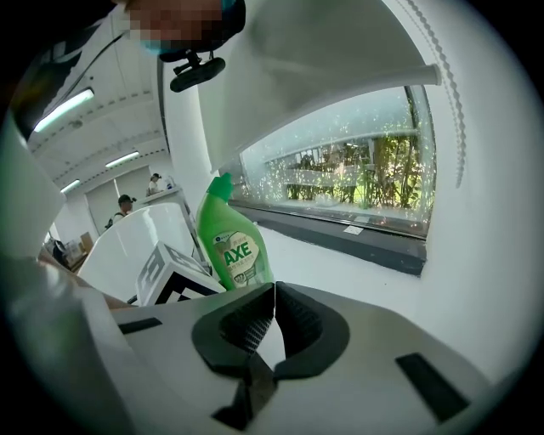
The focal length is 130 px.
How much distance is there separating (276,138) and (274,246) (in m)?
0.626

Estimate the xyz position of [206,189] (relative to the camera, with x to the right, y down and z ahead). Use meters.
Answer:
(-0.391, -0.168, 0.695)

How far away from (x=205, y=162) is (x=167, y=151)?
613.7cm

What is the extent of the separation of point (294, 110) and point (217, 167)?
1.664 ft

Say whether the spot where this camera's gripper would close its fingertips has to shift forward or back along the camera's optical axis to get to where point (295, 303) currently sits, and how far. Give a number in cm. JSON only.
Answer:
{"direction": "back", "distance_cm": 3.1}

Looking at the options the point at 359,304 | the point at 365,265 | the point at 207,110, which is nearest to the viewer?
the point at 359,304

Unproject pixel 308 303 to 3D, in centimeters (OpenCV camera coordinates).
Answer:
(2.2, 5.2, 6.8)

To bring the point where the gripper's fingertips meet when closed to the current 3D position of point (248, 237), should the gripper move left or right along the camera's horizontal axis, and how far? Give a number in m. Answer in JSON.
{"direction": "left", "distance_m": 0.026}

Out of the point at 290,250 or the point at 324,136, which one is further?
the point at 324,136

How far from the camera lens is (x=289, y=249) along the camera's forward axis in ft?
1.314

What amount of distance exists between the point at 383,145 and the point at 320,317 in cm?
55.1

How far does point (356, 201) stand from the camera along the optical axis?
49.1 centimetres

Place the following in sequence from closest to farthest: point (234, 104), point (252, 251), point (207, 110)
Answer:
point (252, 251), point (234, 104), point (207, 110)

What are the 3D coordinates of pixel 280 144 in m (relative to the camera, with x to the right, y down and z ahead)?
(0.046, -0.425, 0.689)

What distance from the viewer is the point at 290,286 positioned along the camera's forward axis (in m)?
0.093

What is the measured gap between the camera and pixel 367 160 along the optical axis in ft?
1.323

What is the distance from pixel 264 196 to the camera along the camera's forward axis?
0.959 m

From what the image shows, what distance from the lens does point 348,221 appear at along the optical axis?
37.6 centimetres

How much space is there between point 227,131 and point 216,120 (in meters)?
0.131

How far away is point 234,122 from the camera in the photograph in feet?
1.071

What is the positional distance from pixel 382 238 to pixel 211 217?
14.38 inches

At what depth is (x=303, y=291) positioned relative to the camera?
8.4 centimetres

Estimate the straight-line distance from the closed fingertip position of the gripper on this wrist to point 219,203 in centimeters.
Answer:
10.5

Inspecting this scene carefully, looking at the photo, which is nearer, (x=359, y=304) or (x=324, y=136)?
(x=359, y=304)

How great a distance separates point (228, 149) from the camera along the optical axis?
417 mm

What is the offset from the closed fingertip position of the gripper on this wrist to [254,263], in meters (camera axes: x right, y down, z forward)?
(-0.020, 0.016, 0.078)

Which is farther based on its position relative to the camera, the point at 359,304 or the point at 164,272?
the point at 164,272
